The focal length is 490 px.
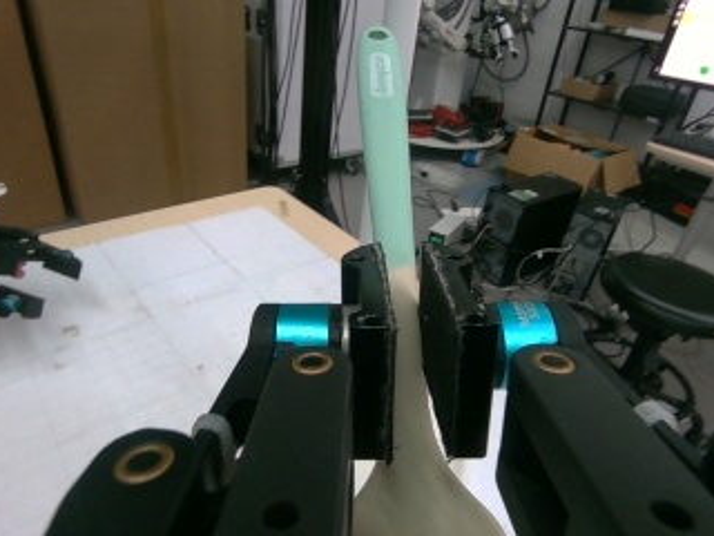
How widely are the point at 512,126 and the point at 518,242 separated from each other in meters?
1.82

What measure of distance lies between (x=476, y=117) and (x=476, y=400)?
341.7 cm

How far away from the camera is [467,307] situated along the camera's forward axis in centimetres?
7.9

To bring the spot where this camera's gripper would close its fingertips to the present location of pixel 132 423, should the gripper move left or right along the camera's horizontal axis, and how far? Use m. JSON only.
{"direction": "left", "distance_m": 0.206}

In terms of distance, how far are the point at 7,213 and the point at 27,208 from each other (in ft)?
0.22

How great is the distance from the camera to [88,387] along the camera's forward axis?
455 mm

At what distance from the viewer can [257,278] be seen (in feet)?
2.09

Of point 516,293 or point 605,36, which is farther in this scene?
point 605,36

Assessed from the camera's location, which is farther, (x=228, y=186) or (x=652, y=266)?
(x=228, y=186)

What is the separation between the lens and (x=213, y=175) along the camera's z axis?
2.17 m

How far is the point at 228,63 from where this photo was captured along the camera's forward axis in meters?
1.99

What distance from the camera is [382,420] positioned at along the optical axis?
0.08 meters

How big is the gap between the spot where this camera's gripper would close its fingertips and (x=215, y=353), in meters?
0.44

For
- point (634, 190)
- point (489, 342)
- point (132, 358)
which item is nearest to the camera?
point (489, 342)

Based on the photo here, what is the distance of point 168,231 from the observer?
722mm

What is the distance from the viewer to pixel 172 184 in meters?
2.06

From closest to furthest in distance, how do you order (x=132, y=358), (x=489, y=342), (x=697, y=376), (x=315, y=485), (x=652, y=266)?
(x=315, y=485) → (x=489, y=342) → (x=132, y=358) → (x=652, y=266) → (x=697, y=376)

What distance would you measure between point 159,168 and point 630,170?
7.720 ft

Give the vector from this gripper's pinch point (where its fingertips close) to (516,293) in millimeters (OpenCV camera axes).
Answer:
(596, 91, 1731)

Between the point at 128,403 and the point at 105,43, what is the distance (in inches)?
65.53

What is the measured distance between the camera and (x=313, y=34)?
56.03 inches

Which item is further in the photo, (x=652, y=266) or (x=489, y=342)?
(x=652, y=266)

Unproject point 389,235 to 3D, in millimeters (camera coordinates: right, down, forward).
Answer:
(8, -8, 116)

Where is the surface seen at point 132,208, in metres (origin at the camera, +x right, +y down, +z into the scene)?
(-0.928, -0.245, 1.993)

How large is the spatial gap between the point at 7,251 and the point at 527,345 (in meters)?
0.56

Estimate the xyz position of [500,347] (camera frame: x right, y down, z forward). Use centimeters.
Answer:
(2.3, 1.3, 7.7)

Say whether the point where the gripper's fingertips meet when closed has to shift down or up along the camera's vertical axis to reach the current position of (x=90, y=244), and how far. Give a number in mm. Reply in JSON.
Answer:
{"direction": "up", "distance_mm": 40}
